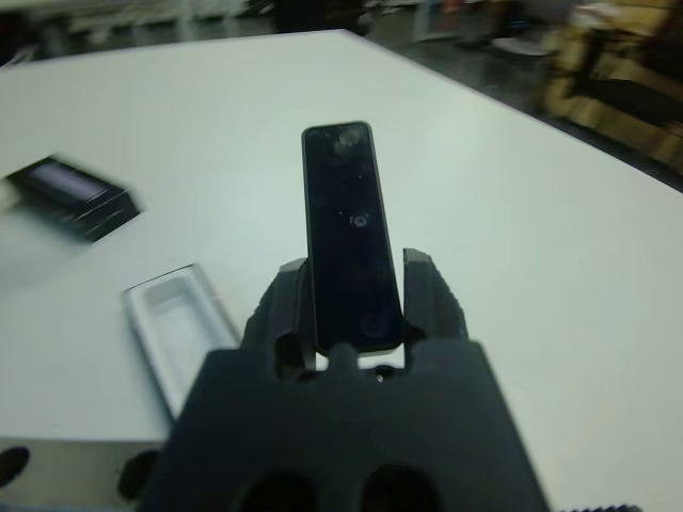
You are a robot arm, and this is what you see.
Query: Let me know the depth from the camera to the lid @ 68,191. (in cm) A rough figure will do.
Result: 27 centimetres
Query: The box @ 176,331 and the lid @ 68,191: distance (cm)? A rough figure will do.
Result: 17 centimetres
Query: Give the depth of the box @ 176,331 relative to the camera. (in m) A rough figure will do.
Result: 0.21 metres
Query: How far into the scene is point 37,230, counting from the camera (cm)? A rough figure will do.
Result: 27 centimetres
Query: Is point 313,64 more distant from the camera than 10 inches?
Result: Yes
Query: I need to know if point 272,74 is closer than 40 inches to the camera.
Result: Yes
